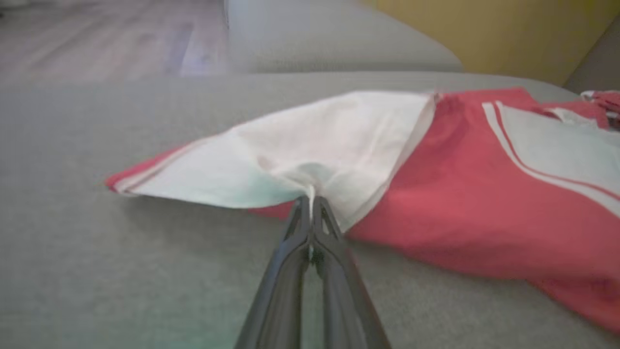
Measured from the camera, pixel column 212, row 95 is 22 centimetres away.
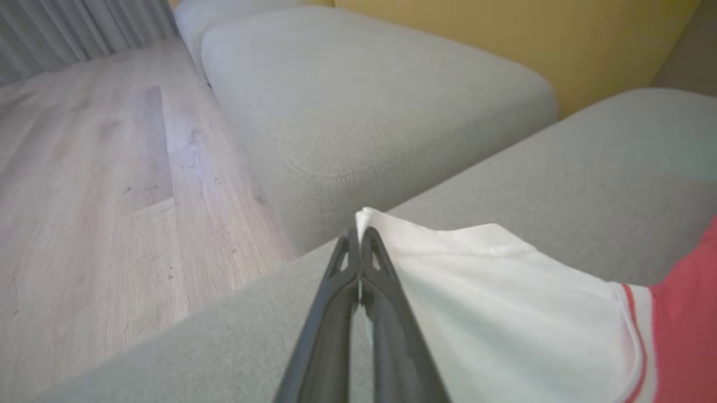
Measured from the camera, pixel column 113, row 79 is 178 centimetres away.
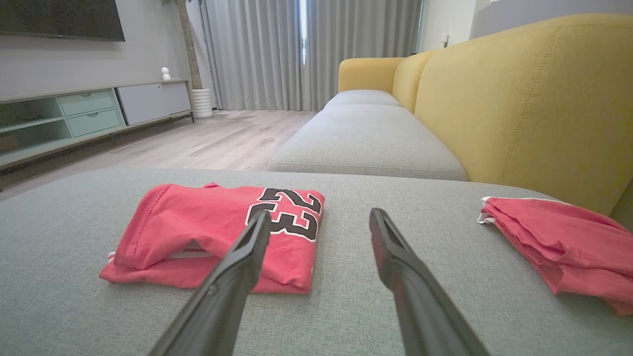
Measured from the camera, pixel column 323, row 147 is 70 centimetres away.
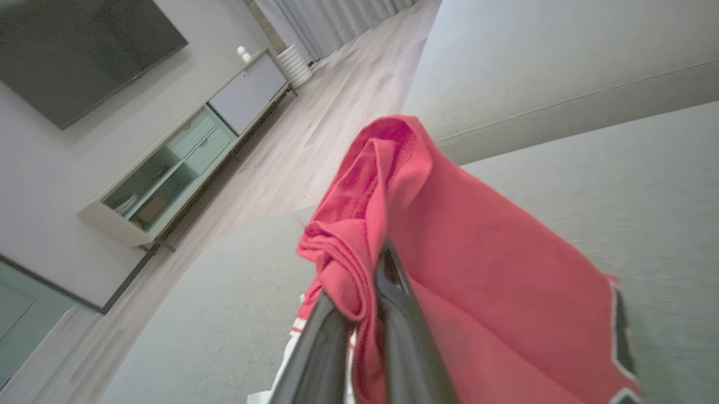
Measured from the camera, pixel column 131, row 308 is 164 centimetres away.
